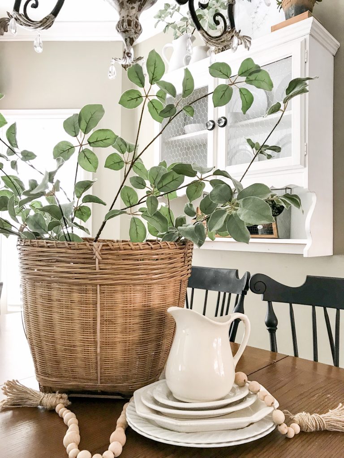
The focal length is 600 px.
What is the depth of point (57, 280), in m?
1.115
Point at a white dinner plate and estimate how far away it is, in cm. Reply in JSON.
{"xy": [198, 437], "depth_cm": 99.2}
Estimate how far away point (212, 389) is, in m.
1.061
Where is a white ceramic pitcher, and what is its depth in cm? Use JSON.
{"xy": [203, 355], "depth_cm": 107.0}
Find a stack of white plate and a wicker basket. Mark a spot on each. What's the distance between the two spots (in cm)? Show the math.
Stack of white plate: at (199, 417), depth: about 103.5 cm
Wicker basket: at (100, 310), depth: about 111.5 cm
Difference in the image plane: about 24.9 cm
Depth difference = 111.5 - 103.5 = 8.0 cm
Total distance = sqrt(difference in the image plane^2 + depth difference^2) = sqrt(24.9^2 + 8.0^2) = 26.2 cm
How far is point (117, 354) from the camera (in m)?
1.137
